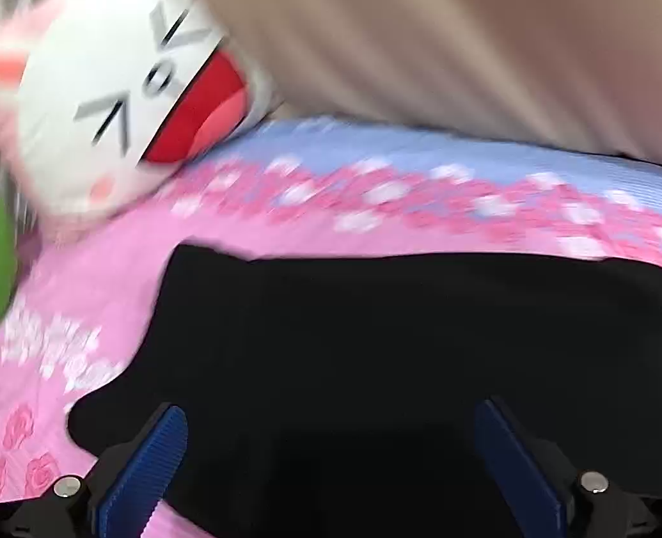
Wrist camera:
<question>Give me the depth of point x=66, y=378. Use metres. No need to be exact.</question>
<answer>approx. 0.24 metres</answer>
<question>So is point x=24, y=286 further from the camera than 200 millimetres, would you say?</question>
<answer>yes</answer>
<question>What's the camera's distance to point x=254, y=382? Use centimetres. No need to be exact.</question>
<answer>approx. 20 centimetres</answer>
